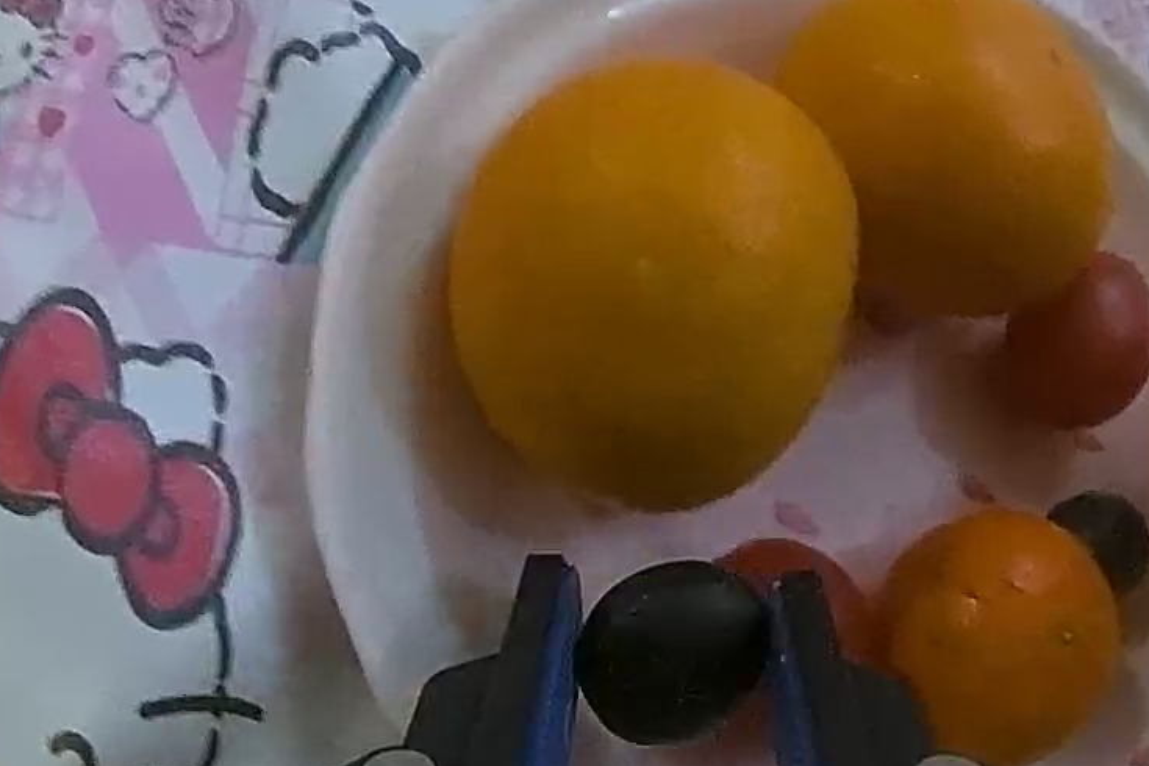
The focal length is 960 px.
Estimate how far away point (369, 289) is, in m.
0.129
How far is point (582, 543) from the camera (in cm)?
14.9
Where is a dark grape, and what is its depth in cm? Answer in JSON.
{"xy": [671, 651], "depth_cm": 11.2}
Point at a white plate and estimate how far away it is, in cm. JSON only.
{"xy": [413, 225], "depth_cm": 13.5}
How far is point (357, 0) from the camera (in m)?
0.153
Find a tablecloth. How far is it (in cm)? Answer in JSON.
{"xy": [38, 7], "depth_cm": 12.5}
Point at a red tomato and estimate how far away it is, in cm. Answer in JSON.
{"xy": [1080, 343], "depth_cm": 16.5}
